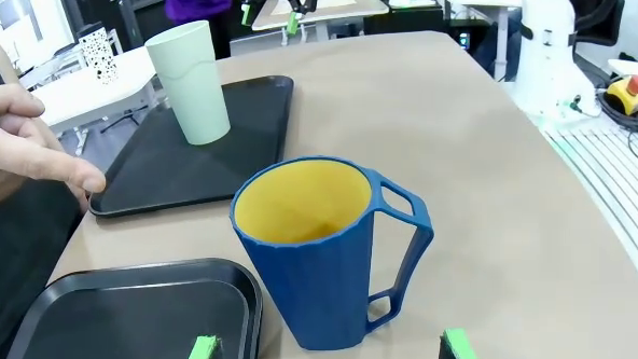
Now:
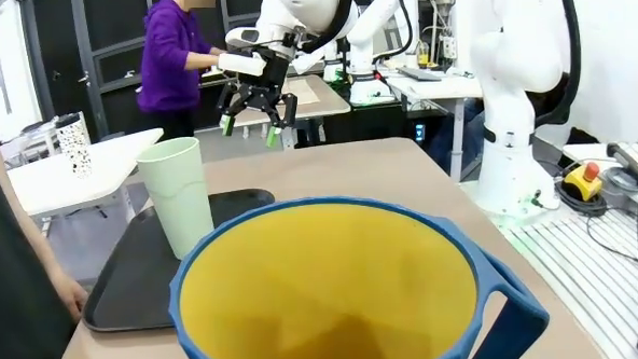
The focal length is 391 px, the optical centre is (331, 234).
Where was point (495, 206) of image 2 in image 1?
[532, 106]
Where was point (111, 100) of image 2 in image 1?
[145, 16]
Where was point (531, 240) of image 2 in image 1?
[569, 146]
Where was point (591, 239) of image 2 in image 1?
[632, 154]
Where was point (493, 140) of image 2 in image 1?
[530, 37]
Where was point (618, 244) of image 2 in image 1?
out of view
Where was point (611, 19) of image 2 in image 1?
out of view
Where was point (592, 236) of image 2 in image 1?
[633, 151]
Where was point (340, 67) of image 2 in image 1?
out of view
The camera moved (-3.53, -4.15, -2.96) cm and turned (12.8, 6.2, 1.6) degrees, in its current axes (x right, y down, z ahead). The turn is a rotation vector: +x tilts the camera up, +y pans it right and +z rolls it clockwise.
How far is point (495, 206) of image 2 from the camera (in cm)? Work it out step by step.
Same point in image 1: (532, 106)
Lens distortion: too large to triangulate
Depth ≈ 79.9 cm
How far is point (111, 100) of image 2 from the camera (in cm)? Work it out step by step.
Same point in image 1: (145, 16)
Lens distortion: too large to triangulate
Depth ≈ 393.2 cm
